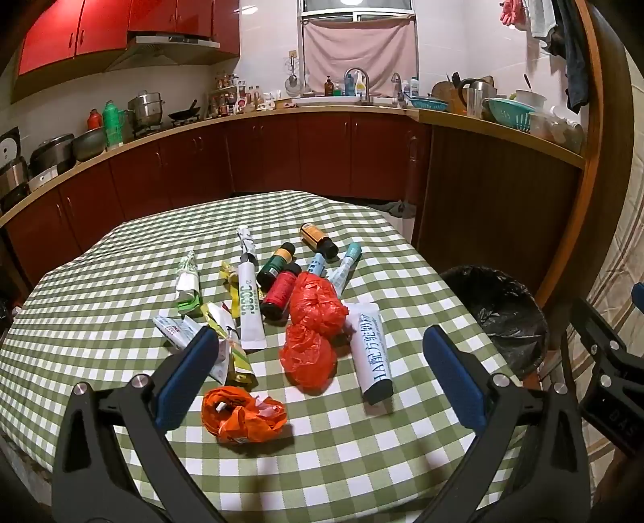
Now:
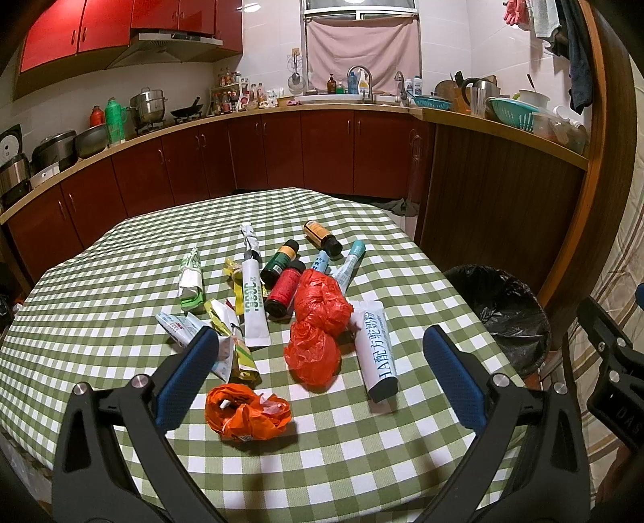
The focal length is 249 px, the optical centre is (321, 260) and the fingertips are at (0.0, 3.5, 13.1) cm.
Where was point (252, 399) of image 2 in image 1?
[247, 402]
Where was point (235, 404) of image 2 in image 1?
[231, 406]
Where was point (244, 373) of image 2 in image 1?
[241, 376]
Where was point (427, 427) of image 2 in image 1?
[423, 429]
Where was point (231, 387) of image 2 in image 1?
[227, 389]
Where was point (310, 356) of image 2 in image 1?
[305, 358]
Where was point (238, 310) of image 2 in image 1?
[234, 313]
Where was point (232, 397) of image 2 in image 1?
[227, 400]
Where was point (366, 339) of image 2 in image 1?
[361, 341]
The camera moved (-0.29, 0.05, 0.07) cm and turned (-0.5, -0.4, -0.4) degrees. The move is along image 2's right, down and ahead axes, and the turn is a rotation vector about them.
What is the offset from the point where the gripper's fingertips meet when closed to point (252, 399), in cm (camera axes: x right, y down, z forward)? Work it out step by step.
Match in image 1: (247, 402)
Lens distortion: too large to triangulate
Estimated depth ≈ 14.5 cm
Right of the camera ≈ -4.7 cm
Down from the camera ≈ 9.4 cm
Offset = (right, down, depth) - fingertips = (-4.7, 9.4, 14.5) - (0.0, 3.5, 13.1) = (-4.7, 5.9, 1.4) cm
Between the fingers? no
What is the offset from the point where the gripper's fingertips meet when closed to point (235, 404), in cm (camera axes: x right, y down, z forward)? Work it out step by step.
Match in image 1: (231, 406)
Lens distortion: too large to triangulate
Estimated depth ≈ 13.9 cm
Right of the camera ≈ -5.7 cm
Down from the camera ≈ 9.6 cm
Offset = (right, down, depth) - fingertips = (-5.7, 9.6, 13.9) - (0.0, 3.5, 13.1) = (-5.7, 6.1, 0.8) cm
Between the fingers? no
